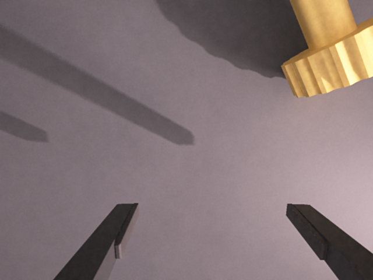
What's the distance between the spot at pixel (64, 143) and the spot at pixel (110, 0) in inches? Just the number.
2.9
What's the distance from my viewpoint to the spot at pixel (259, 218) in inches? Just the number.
4.8
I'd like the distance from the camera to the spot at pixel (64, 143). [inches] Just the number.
4.6
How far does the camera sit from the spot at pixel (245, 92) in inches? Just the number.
4.2
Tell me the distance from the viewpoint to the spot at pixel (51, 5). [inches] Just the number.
4.0
